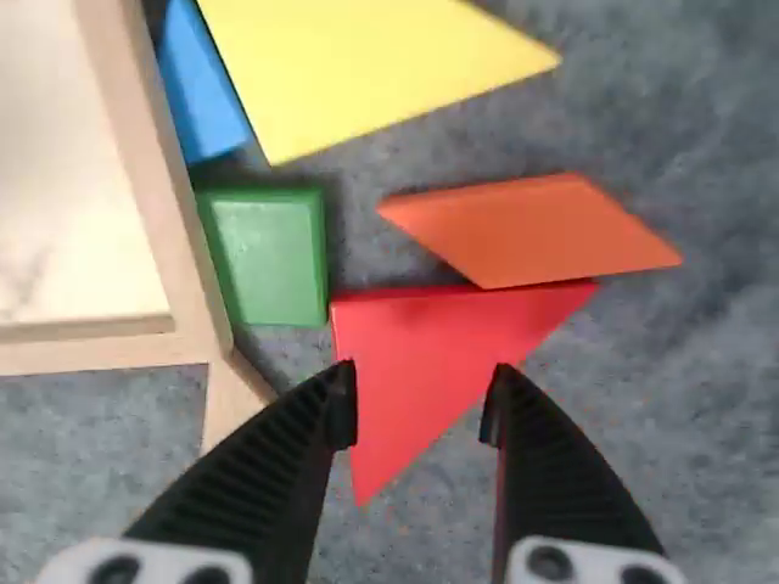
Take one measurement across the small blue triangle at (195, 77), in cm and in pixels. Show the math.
Real size ~ 1.4 cm
Opposite edges: (166, 87), (223, 68)
Size in the image = sqrt((223 - 166)**2 + (87 - 68)**2) = 60 px
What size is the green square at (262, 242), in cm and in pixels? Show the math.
Real size ~ 3.6 cm
Opposite edges: (262, 187), (262, 324)
Size in the image = 324 - 187 = 137 px
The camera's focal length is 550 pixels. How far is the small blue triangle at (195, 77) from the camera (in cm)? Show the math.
Depth = focal length * real size / size in the image = 550 * 1.4 / 60 = 12.8 cm
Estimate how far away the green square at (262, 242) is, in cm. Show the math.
Depth = focal length * real size / size in the image = 550 * 3.6 / 137 = 14.5 cm
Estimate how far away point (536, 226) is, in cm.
13.4
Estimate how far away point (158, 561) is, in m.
0.071
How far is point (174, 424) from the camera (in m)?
0.172
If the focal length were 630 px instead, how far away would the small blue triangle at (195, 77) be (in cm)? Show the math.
Depth = focal length * real size / size in the image = 630 * 1.4 / 60 = 14.7 cm
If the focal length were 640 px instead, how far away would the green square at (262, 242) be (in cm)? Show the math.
Depth = focal length * real size / size in the image = 640 * 3.6 / 137 = 16.8 cm
